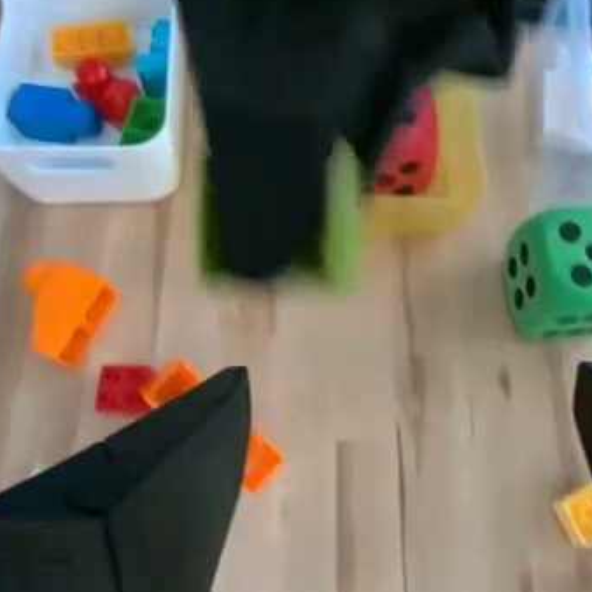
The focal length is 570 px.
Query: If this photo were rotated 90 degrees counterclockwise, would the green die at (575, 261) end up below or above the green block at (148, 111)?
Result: above
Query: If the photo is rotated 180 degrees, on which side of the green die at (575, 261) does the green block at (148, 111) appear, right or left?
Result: right
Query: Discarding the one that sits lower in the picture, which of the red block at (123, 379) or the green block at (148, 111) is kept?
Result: the green block
